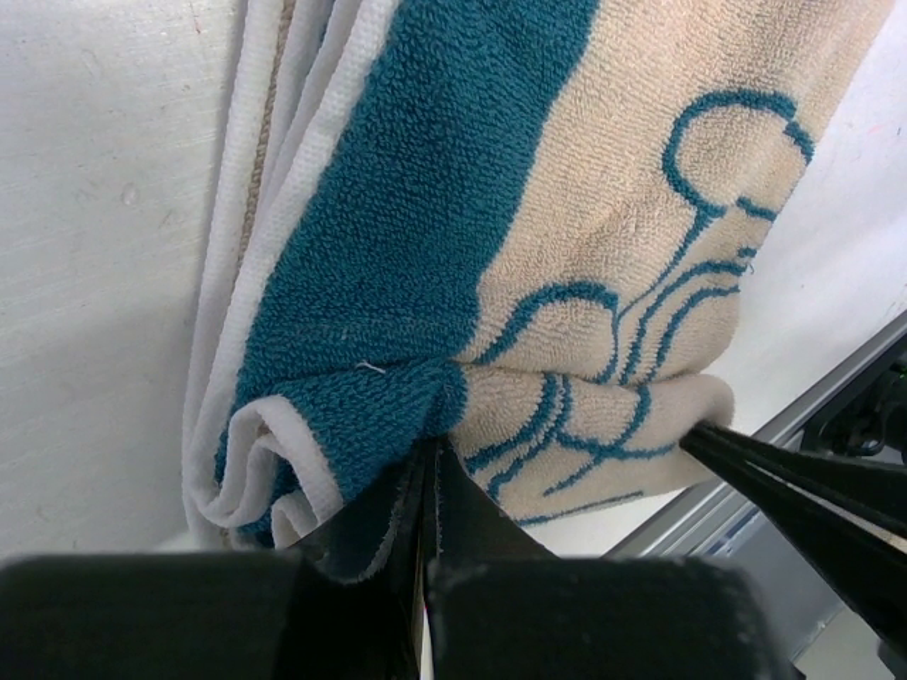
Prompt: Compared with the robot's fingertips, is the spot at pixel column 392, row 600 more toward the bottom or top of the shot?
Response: bottom

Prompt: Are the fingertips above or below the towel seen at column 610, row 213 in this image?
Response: below

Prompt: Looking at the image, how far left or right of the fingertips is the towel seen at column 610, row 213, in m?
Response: 0.046 meters right

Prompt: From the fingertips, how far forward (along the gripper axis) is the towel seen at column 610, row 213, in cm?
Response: 3.9 centimeters

